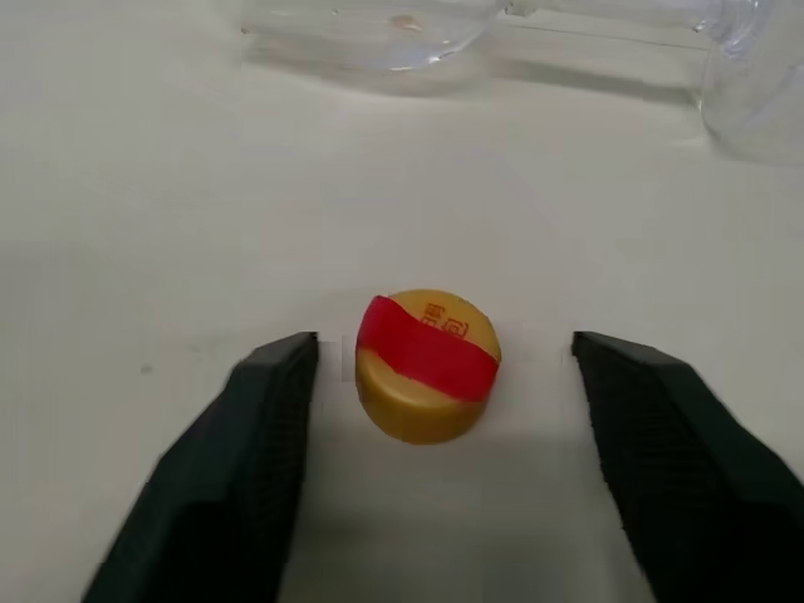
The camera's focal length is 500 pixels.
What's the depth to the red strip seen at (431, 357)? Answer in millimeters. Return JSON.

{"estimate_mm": 90}

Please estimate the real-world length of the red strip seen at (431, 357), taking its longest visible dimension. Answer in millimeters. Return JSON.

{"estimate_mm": 27}

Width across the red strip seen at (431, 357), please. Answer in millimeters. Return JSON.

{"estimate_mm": 10}

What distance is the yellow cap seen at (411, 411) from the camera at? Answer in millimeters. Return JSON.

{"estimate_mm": 87}

